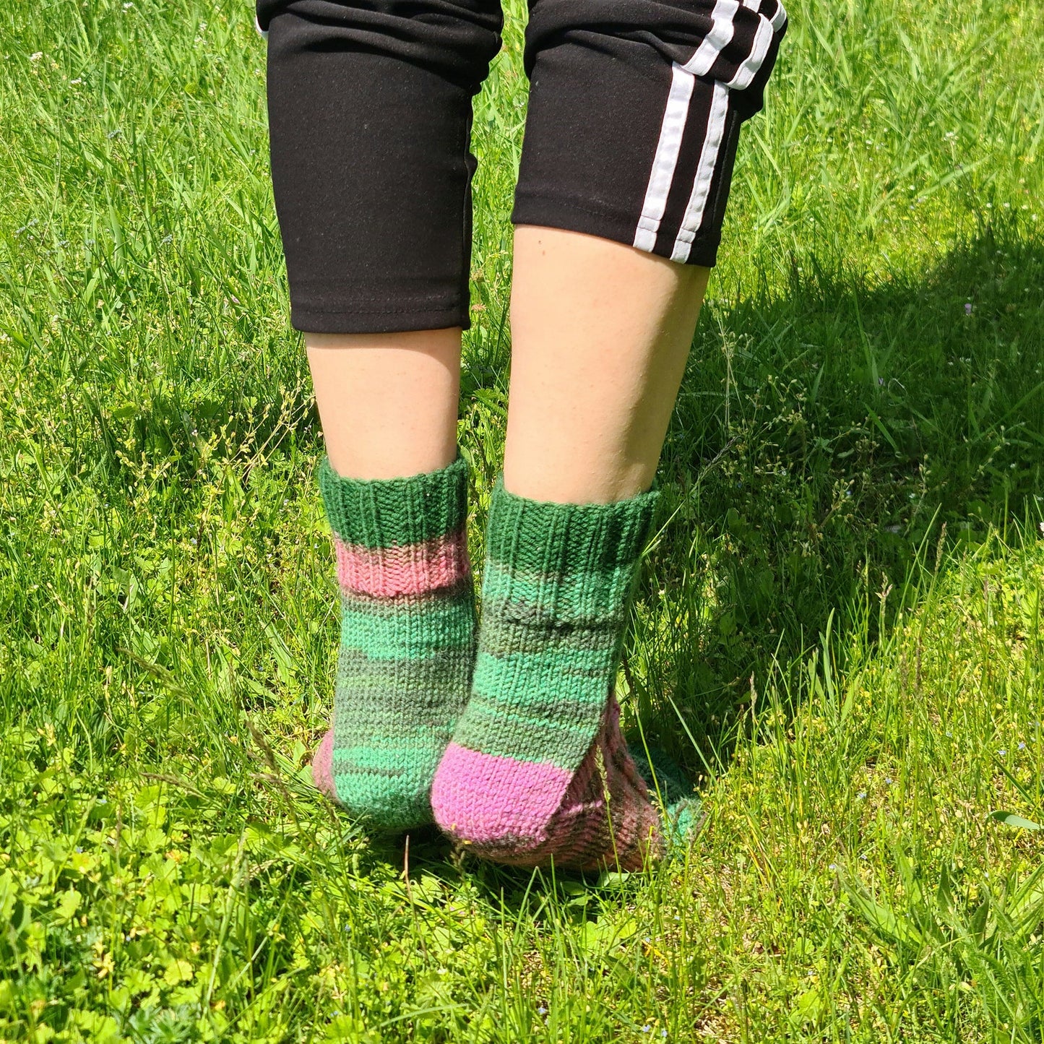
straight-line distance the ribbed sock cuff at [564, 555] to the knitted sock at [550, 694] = 0.09 metres
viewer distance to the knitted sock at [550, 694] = 1.02 metres
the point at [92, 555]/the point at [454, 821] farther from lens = the point at [92, 555]
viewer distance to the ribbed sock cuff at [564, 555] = 0.99 metres
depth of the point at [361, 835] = 1.11 metres
